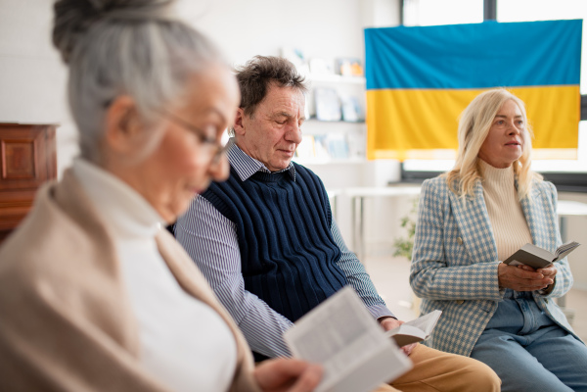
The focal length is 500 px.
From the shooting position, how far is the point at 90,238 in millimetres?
659

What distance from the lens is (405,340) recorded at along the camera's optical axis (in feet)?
4.25

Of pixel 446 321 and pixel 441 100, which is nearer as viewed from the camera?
pixel 446 321

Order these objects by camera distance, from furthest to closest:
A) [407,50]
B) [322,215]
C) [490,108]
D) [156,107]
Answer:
[407,50] → [490,108] → [322,215] → [156,107]

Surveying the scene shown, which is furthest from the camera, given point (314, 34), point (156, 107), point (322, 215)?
point (314, 34)

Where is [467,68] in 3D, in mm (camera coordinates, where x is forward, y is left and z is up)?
(4234, -1469, 1080)

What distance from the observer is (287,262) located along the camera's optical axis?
1525 mm

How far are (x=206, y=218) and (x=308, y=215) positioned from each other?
37 centimetres

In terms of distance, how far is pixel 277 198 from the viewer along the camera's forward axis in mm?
1626

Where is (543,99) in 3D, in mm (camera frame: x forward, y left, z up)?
(3918, -1956, 754)

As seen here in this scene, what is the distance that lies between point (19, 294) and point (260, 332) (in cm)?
87

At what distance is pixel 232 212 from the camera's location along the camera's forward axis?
1491 mm

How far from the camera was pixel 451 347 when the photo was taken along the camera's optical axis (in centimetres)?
177

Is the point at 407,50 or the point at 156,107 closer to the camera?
the point at 156,107

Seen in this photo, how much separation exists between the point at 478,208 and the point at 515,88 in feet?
8.51

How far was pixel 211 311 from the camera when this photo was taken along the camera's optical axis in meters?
0.86

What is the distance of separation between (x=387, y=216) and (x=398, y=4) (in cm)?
250

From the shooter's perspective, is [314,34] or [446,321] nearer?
[446,321]

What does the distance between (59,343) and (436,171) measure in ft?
17.8

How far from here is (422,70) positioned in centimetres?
444

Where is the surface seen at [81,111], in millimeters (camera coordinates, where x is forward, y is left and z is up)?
(685, 290, 116)

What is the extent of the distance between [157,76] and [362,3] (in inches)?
226

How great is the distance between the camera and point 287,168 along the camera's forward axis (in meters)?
1.74
